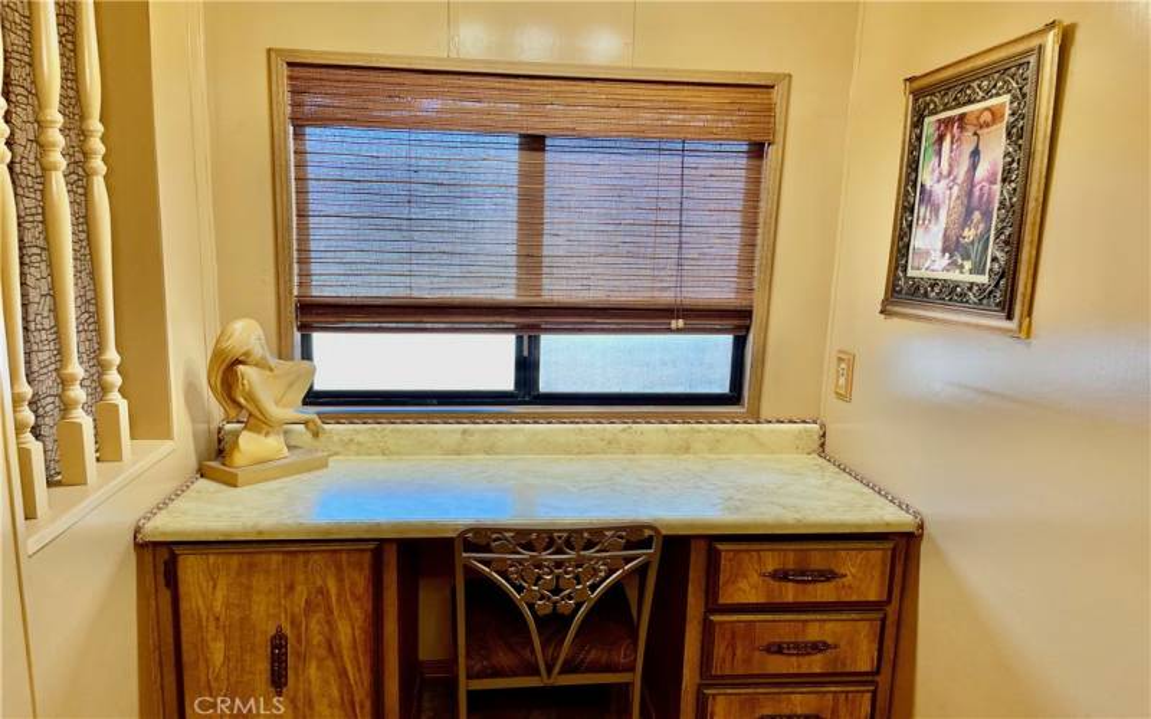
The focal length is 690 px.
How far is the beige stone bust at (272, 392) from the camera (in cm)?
174.5
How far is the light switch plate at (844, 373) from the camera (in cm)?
198.3
